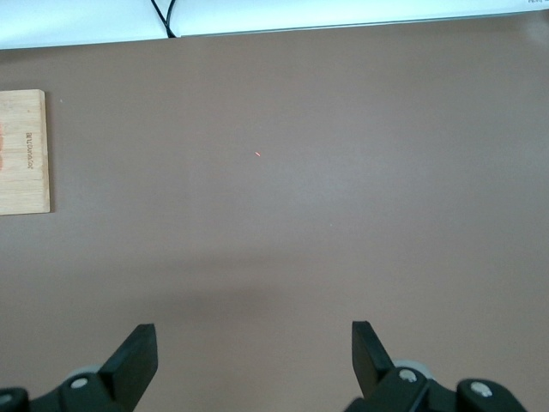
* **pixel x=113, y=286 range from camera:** 25.2 inches
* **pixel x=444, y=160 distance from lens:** 25.1 inches
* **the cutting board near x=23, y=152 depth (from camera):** 24.9 inches
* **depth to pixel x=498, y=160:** 25.1 inches
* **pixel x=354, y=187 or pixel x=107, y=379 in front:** pixel x=107, y=379
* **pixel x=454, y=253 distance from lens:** 25.0 inches
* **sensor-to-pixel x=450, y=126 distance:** 25.2 inches
